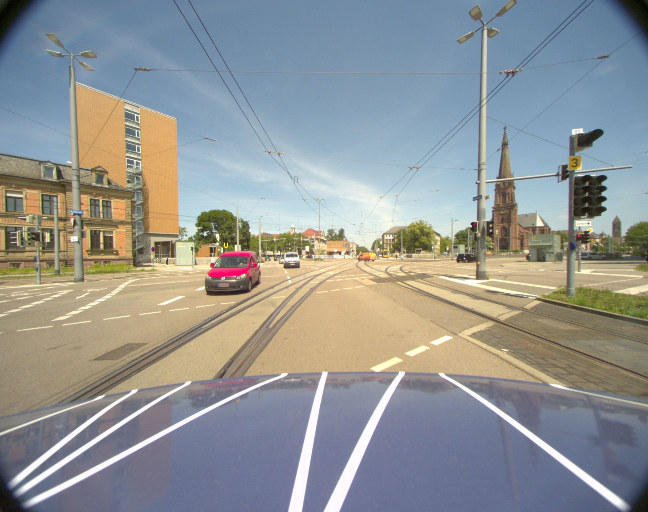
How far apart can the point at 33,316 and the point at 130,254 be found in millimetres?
31492

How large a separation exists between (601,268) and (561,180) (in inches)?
657

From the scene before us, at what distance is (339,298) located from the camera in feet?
28.2

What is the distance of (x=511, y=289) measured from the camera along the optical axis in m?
9.69

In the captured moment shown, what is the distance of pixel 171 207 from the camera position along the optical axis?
5923 centimetres

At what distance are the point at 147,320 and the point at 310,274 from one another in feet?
43.7

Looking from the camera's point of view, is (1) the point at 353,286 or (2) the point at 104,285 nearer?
(1) the point at 353,286

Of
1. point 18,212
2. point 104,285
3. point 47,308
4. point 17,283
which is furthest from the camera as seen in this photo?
point 18,212

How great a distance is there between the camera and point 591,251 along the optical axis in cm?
4941

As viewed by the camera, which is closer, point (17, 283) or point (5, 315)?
point (5, 315)

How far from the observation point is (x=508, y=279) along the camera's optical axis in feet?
45.4

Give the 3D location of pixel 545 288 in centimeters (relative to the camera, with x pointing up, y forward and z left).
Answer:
(-130, 976, -944)

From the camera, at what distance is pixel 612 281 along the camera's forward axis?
42.0ft

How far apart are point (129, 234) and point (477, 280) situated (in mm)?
41321

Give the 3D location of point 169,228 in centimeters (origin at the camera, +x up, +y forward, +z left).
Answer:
(773, 5903, 4029)

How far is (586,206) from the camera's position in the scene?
592cm

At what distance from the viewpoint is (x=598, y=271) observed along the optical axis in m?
18.6

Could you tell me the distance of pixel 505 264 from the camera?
2985 centimetres

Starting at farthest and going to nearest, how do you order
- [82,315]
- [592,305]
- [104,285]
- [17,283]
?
1. [17,283]
2. [104,285]
3. [82,315]
4. [592,305]

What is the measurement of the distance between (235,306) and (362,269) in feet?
58.4

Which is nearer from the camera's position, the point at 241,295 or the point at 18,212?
the point at 241,295

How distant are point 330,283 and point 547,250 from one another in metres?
39.9

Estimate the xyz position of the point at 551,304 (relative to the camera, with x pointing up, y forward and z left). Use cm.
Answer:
(-132, 649, -645)
